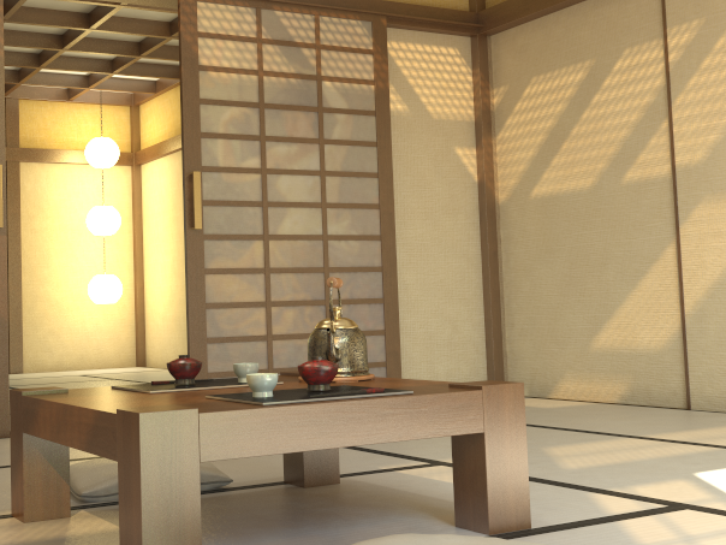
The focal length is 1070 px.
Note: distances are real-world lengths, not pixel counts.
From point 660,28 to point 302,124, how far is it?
1.94 m

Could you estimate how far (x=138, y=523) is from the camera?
2.11 m

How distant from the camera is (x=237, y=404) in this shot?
2.35m

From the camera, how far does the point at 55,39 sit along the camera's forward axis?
9052mm

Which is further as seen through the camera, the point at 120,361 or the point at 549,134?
the point at 120,361

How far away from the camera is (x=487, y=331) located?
6.64m

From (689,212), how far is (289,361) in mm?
2190

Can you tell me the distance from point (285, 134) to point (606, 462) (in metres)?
2.85

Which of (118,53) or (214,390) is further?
(118,53)

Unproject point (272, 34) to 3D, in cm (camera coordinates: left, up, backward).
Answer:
(50, 132, -583)

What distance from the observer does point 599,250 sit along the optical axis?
601 centimetres

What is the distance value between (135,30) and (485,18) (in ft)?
11.1

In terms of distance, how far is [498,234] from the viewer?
6.67 metres

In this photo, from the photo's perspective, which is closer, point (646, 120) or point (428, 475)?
point (428, 475)

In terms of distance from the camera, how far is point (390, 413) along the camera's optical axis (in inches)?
95.8

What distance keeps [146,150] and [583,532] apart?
939 cm

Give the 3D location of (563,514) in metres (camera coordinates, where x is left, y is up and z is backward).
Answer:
(-0.51, -0.62, -2.81)

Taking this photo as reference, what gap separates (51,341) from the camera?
11.1m

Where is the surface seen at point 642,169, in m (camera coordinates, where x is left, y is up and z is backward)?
(-1.46, 0.55, -5.74)

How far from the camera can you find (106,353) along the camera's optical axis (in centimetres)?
1141

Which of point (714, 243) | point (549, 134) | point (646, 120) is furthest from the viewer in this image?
point (549, 134)

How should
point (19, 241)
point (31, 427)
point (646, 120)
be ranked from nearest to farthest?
point (31, 427)
point (646, 120)
point (19, 241)

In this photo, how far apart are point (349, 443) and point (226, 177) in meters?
3.45
